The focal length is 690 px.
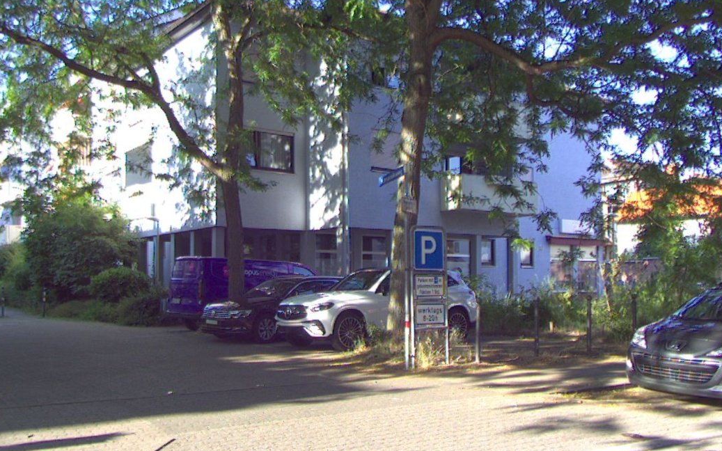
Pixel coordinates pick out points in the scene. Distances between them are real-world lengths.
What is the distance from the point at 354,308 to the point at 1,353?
6576mm

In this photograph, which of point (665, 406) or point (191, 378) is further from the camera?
point (191, 378)

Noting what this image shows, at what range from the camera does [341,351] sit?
12193 millimetres

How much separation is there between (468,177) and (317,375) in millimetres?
16215

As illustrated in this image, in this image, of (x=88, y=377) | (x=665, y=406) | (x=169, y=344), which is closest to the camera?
(x=665, y=406)

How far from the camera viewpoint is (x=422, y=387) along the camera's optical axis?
29.0ft

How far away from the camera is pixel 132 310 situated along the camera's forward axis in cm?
2023

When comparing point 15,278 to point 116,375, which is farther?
point 15,278

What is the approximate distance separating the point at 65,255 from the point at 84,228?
1.18m

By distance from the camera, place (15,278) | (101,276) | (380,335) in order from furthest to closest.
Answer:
(15,278), (101,276), (380,335)

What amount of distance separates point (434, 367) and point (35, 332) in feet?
33.3

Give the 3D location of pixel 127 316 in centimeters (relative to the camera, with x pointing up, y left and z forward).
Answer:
(-265, 711, 2015)

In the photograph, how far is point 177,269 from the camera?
1814 centimetres

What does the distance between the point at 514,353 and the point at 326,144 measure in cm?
1261

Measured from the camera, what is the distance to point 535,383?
9.23 metres

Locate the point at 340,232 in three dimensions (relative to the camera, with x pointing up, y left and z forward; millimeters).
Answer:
(-222, 704, 22393)

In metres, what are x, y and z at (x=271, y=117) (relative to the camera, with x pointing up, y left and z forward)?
(3.54, 3.08, 23.30)

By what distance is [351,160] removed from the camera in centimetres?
2279

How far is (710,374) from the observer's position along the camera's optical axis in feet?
28.1

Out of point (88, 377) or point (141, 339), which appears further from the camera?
point (141, 339)

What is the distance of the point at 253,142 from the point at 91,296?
8000 millimetres

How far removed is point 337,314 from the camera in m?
13.1

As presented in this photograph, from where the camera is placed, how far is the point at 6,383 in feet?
27.8
